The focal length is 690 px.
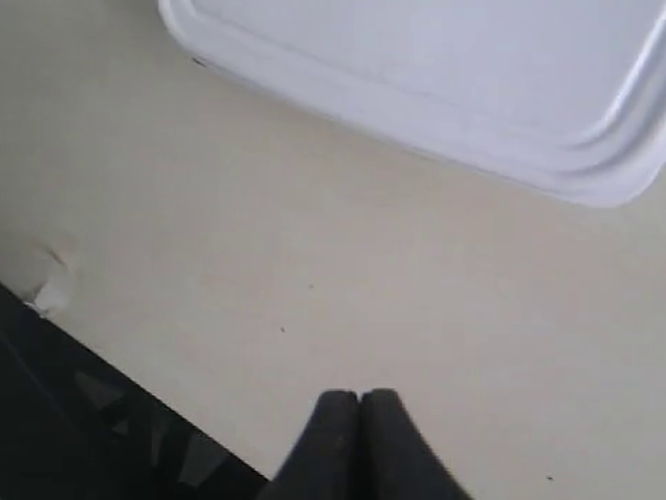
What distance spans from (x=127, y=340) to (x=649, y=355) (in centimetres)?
27.1

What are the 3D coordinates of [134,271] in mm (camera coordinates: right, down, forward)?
(-108, 12, 380)

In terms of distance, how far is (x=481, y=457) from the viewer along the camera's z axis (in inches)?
10.94

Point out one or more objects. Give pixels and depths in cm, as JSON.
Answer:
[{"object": "container", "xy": [465, 39], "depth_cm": 20.0}]

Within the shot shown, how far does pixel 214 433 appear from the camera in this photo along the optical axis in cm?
36.0

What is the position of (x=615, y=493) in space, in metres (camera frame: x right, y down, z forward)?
(0.103, 0.089, 0.251)

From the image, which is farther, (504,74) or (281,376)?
(281,376)

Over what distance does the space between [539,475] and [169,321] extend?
202 millimetres

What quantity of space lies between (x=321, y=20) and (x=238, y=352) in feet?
0.58

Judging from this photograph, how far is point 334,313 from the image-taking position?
0.31 meters

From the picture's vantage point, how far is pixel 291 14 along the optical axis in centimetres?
23.2

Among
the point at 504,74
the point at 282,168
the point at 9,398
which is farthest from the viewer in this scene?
the point at 9,398

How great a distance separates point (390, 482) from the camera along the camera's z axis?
0.09m

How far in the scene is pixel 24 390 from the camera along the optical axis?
44.6 centimetres

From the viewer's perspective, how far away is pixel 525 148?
0.624 feet

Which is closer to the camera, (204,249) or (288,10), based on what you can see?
(288,10)

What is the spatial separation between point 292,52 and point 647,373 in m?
0.17

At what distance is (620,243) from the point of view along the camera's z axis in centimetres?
23.8
